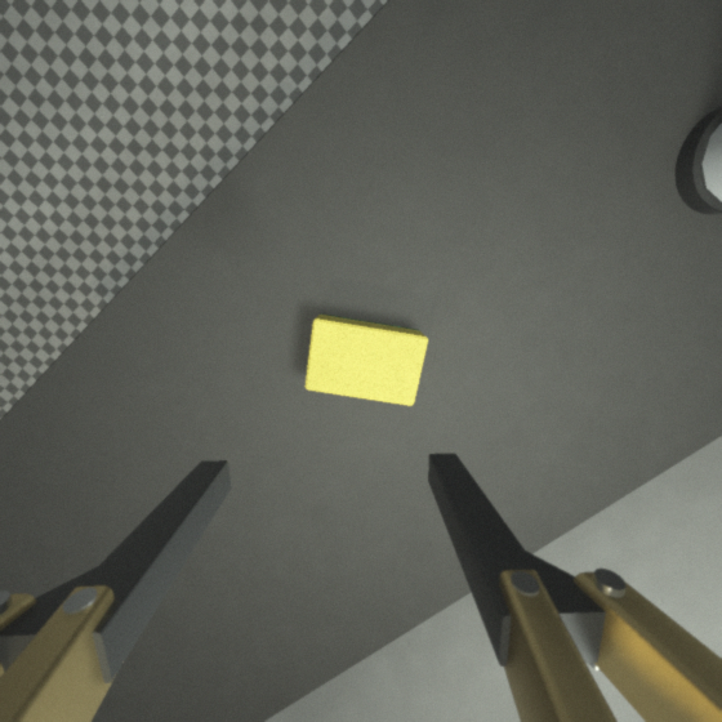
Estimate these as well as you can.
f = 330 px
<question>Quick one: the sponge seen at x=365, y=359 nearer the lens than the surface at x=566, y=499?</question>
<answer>yes</answer>
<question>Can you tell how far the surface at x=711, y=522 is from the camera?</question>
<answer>18.0 inches</answer>
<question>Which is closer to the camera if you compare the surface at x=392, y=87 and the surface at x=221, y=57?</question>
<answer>the surface at x=392, y=87</answer>
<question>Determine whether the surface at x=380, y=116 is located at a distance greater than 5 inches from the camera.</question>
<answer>yes</answer>
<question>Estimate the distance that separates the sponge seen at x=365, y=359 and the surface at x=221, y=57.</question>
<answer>37.3 inches</answer>
